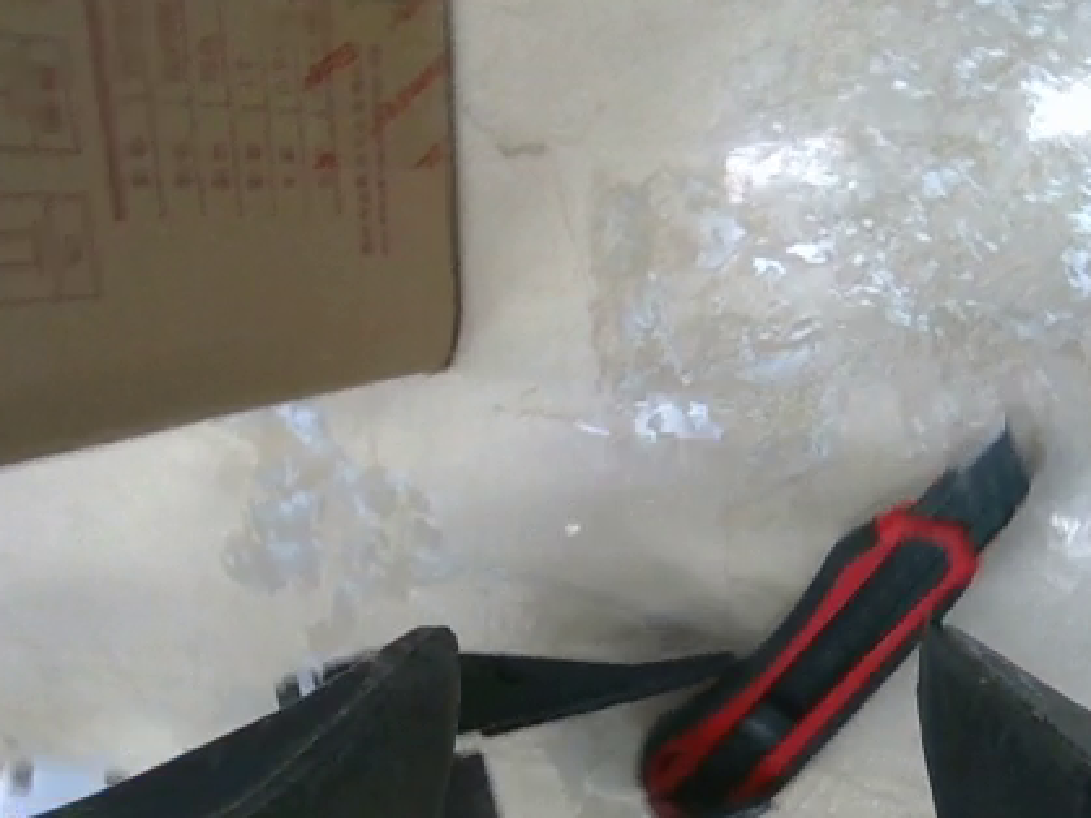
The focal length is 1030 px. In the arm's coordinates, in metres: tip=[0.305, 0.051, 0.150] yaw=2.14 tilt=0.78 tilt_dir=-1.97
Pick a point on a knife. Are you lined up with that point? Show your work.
Knife: pixel (842, 649)
Spot straight below the gripper: (942, 474)
Error right in the image ≈ -0.019 m
Error up in the image ≈ -0.046 m
Image right, in the arm's axes = (cos(yaw), sin(yaw)) = (cos(2.14), sin(2.14)) = (-0.539, 0.842)
Image up, in the arm's axes = (-sin(yaw), cos(yaw)) = (-0.842, -0.539)
Move = error right × image right + error up × image up = -0.019 × (-0.539, 0.842) + (-0.046) × (-0.842, -0.539) = (0.049, 0.009) m
Target = tip + move = (0.305, 0.051) + (0.049, 0.009) = (0.354, 0.060) m
Distance to move = √(0.049² + 0.009²) = 0.050 m
Lined up (within 0.02 m)? 0.050 ≥ 0.02, so no
